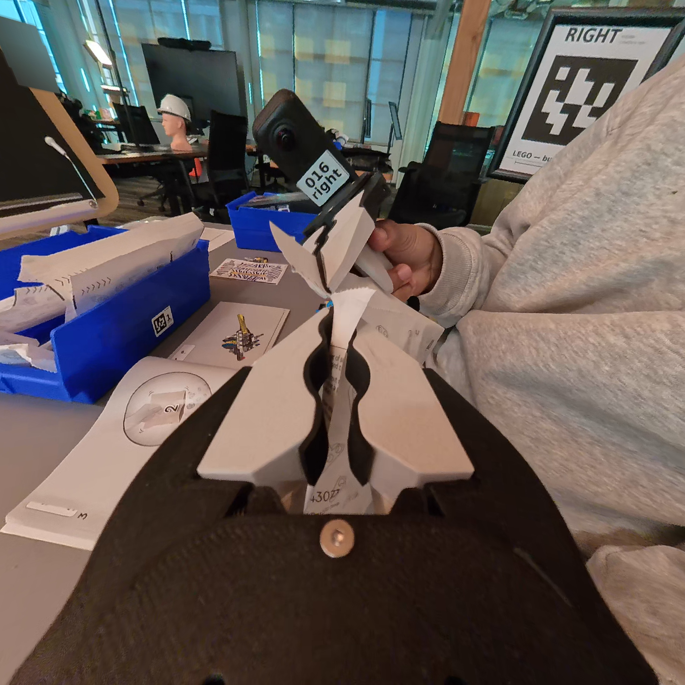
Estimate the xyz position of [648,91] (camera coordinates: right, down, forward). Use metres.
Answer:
(0.260, -0.213, 0.244)

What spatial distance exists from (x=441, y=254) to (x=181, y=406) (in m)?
0.310

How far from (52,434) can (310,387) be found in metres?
0.348

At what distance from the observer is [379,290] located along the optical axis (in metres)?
0.192

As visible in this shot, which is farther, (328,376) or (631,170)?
(631,170)

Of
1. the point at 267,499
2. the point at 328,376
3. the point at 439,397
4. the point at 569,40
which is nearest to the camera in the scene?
the point at 267,499

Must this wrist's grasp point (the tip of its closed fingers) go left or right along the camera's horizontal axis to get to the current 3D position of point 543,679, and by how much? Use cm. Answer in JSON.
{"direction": "right", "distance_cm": 2.6}

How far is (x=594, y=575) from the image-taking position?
0.214 meters

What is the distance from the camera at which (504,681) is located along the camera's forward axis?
0.037 metres

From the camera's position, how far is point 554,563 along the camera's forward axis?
0.166 feet

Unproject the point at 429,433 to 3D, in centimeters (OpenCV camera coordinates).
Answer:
(2.2, 2.3, 7.4)

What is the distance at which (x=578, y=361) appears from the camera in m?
0.199

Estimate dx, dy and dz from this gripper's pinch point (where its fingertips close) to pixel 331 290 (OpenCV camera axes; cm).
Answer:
(-0.5, -1.2, -0.6)

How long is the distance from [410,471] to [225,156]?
9.486 ft

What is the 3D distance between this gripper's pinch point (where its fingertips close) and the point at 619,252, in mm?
239

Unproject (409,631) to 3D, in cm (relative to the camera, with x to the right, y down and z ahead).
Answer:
(0.9, 4.1, 4.0)

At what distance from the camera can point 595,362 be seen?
7.52 inches

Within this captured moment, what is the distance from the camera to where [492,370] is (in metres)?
0.261

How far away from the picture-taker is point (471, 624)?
0.135 ft

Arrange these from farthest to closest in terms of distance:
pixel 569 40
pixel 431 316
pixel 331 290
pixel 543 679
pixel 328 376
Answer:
pixel 569 40
pixel 431 316
pixel 331 290
pixel 328 376
pixel 543 679

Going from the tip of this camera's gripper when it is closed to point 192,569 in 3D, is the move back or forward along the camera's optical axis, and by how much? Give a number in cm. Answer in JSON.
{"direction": "back", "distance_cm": 10.6}

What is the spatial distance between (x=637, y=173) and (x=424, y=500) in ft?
1.013

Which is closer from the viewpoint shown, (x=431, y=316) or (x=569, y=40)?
(x=431, y=316)

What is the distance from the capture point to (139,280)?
1.126 ft

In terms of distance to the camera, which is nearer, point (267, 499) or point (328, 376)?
point (267, 499)

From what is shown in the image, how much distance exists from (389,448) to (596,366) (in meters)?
0.198
